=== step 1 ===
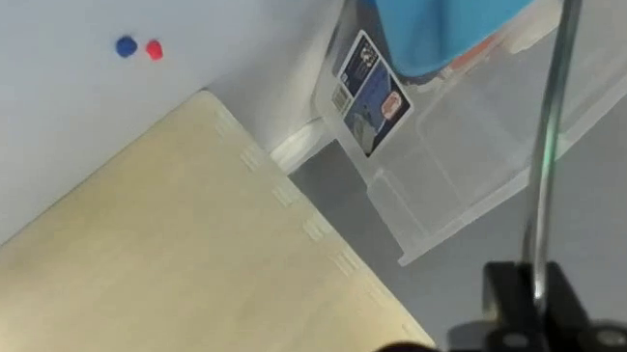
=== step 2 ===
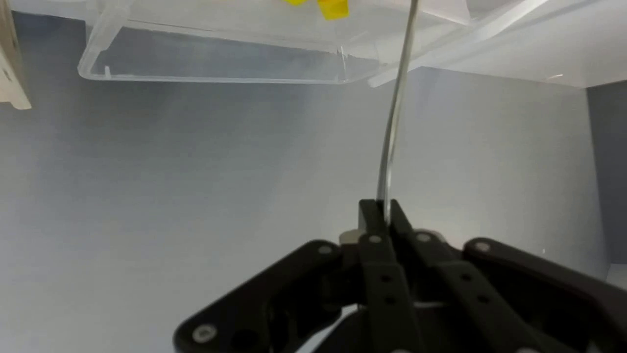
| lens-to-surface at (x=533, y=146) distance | 148.2 cm. |
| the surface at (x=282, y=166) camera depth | 58.5 cm. |
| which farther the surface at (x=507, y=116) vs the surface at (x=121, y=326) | The surface at (x=507, y=116). |
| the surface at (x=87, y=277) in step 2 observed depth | 40.3 cm. |
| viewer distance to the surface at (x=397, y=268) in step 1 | 58.2 cm. |
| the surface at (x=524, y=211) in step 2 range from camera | 134.6 cm. |
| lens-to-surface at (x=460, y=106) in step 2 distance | 106.3 cm. |
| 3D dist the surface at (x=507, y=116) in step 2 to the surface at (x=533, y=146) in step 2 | 27.0 cm. |
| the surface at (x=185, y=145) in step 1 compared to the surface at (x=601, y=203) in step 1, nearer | The surface at (x=185, y=145) in step 1. |
